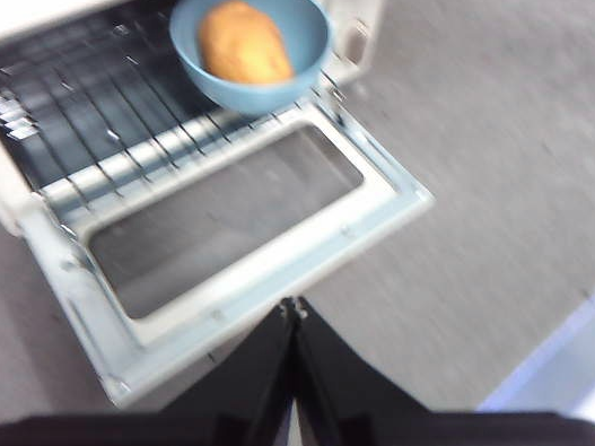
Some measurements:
the bowl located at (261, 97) lateral offset from jaws: left 2.5 cm
the potato lateral offset from jaws: left 3.7 cm
the potato up/down from approach axis (gripper frame): up 5.4 cm
fingers-to-bowl vertical offset, gripper frame: up 1.6 cm
fingertips to the bowl along approach axis: 28.4 cm
